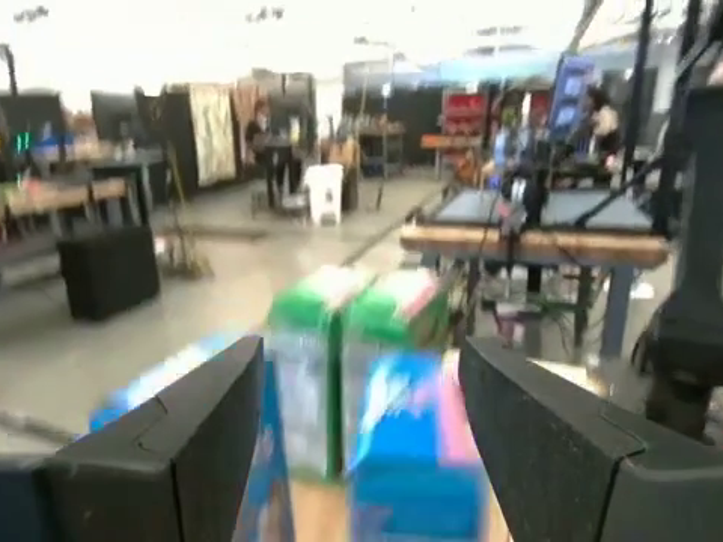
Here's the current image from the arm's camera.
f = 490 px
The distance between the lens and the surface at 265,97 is 5.84 metres.
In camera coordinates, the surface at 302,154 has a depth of 6.00 metres.
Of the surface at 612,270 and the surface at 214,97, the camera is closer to the surface at 612,270.
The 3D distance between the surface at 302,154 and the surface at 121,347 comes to 3.80 metres.
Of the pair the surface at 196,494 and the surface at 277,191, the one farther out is the surface at 277,191.
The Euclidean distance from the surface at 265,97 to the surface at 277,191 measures 1.16 metres.
